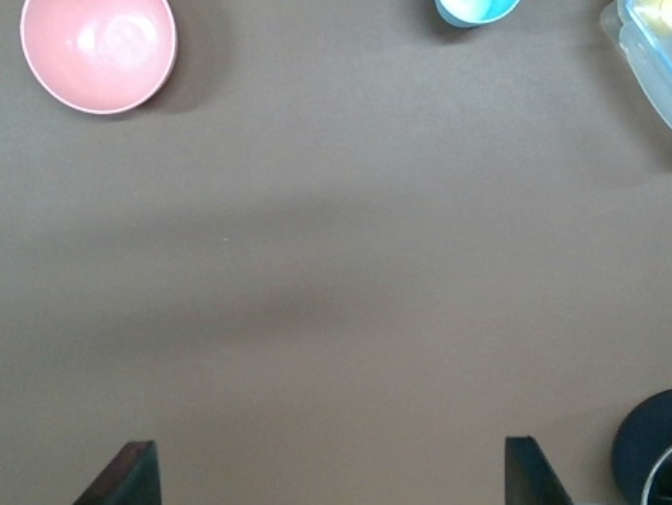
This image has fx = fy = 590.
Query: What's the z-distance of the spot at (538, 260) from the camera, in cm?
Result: 59
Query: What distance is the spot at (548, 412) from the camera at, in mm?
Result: 623
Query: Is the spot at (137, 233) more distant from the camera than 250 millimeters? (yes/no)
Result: yes
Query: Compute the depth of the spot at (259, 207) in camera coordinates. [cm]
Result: 60
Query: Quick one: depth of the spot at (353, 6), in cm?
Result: 56
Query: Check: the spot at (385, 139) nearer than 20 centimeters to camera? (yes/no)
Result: no
